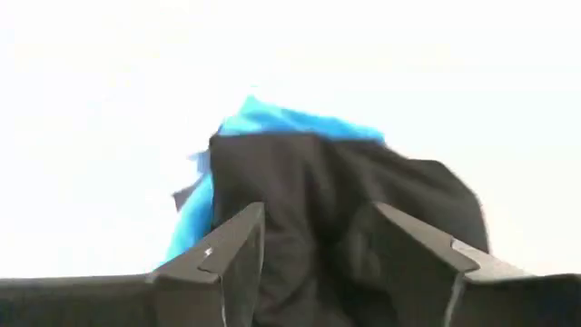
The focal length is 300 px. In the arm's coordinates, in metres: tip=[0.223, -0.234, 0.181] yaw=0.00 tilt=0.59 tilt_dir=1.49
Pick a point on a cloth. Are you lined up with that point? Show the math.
Cloth: at (315, 176)
Spot straight below the gripper: (307, 222)
Error right in the picture ≈ 0.004 m
Error up in the picture ≈ 0.026 m
Picture right, in the arm's axes = (cos(yaw), sin(yaw)) = (cos(0.00), sin(0.00)) = (1.000, 0.000)
Picture up, in the arm's axes = (-sin(yaw), cos(yaw)) = (0.000, 1.000)
Move = error right × picture right + error up × picture up = 0.004 × (1.000, 0.000) + 0.026 × (0.000, 1.000) = (0.004, 0.026) m
New position = tip + move = (0.223, -0.234) + (0.004, 0.026) = (0.227, -0.208) m
Distance to move = √(0.004² + 0.026²) = 0.026 m
Lined up (within 0.02 m)? 0.026 ≥ 0.02, so no
